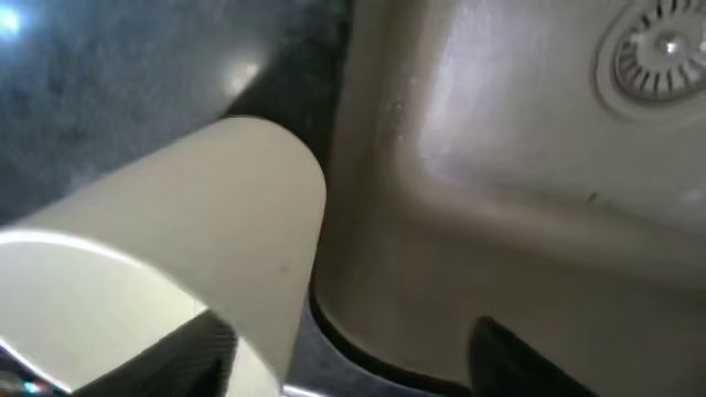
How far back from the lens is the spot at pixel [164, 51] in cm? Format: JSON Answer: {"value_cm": 12.4}
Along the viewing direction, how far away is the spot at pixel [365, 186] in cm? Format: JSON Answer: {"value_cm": 14.7}
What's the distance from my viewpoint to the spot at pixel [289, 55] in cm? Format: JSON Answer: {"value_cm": 12.0}
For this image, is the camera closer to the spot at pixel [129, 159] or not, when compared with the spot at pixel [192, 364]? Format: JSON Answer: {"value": false}
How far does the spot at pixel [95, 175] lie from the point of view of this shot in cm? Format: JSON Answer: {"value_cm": 16.5}
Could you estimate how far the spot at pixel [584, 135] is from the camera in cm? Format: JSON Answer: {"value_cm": 12.3}
